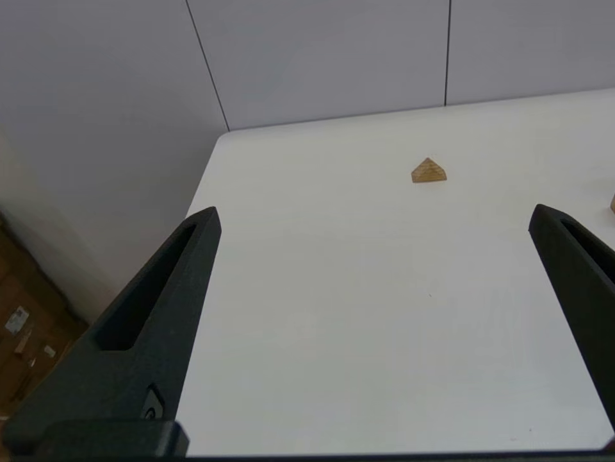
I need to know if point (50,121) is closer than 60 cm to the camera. Nope
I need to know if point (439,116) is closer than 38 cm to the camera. Nope
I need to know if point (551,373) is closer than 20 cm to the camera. Nope
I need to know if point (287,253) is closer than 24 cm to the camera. Nope
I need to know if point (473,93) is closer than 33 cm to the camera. Nope
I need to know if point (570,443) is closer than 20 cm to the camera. Nope
